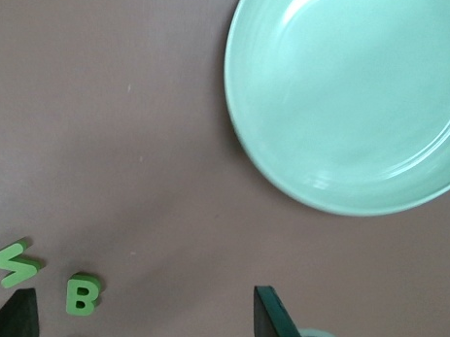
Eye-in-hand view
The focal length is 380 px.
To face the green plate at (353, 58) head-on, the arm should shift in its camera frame up.
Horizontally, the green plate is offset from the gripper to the right.
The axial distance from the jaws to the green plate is 11.1 cm.
